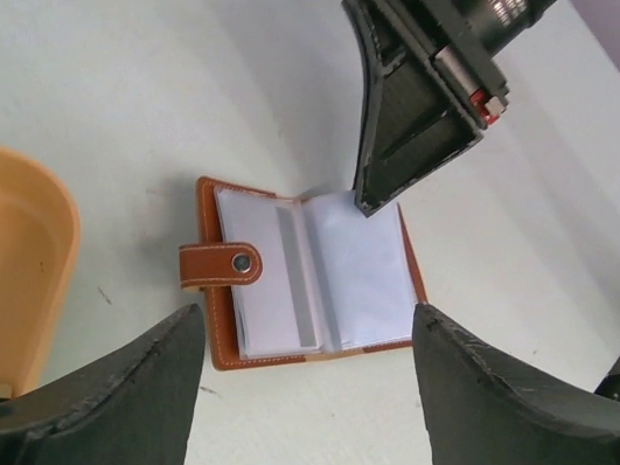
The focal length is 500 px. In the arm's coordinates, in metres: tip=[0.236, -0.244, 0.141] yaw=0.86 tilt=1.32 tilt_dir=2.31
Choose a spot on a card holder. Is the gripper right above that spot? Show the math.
Card holder: pixel (218, 264)
Spot straight below the gripper: (200, 385)
Offset right in the picture ≈ -0.006 m, ignoring height (the point only appears right of the landing spot because of the viewpoint)
Offset up in the picture ≈ 0.049 m
Picture right, in the arm's axes = (cos(yaw), sin(yaw)) = (cos(0.86), sin(0.86)) = (0.652, 0.758)
Picture up, in the arm's axes = (-sin(yaw), cos(yaw)) = (-0.758, 0.652)
Move = offset right × picture right + offset up × picture up = -0.006 × (0.652, 0.758) + 0.049 × (-0.758, 0.652) = (-0.041, 0.027) m
New position = tip + move = (0.236, -0.244) + (-0.041, 0.027) = (0.195, -0.217) m
Length of the move = √((-0.041)² + 0.027²) = 0.049 m
Lined up (within 0.02 m)? 0.049 ≥ 0.02, so no
